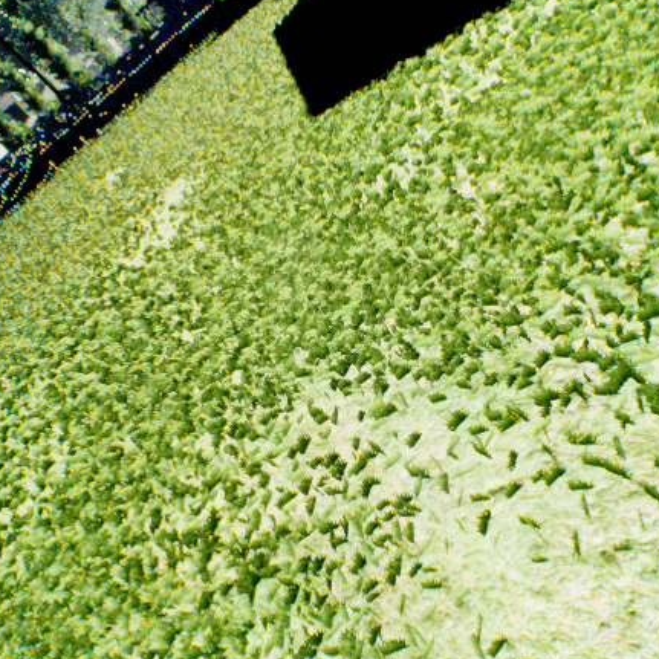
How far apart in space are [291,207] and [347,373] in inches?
106

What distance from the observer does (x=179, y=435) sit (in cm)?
358

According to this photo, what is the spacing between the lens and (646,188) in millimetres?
2557

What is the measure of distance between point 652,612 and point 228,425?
2468mm

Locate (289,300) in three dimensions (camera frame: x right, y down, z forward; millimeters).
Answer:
(-312, -228, 3973)

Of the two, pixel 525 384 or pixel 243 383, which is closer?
pixel 525 384

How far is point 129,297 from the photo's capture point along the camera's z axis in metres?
6.14

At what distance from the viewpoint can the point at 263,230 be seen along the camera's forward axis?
5.15m

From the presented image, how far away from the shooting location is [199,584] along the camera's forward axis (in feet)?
8.65

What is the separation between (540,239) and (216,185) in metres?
5.47

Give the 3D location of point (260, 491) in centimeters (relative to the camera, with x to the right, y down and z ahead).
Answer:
(-39, 95, 283)

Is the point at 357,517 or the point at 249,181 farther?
the point at 249,181

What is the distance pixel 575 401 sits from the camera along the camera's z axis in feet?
6.92

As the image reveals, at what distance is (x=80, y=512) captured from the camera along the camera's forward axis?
369 cm

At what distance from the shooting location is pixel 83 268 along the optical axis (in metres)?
8.46

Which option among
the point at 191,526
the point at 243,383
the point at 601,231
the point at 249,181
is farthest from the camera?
the point at 249,181

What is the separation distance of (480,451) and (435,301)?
110 centimetres

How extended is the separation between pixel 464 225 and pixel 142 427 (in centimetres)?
287

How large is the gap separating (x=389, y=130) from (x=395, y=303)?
8.54 ft

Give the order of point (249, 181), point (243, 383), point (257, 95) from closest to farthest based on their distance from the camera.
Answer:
point (243, 383) → point (249, 181) → point (257, 95)

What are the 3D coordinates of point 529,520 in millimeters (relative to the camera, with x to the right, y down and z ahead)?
(781, 744, 1844)

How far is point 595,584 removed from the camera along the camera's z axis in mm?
1629

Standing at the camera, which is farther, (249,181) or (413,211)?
(249,181)
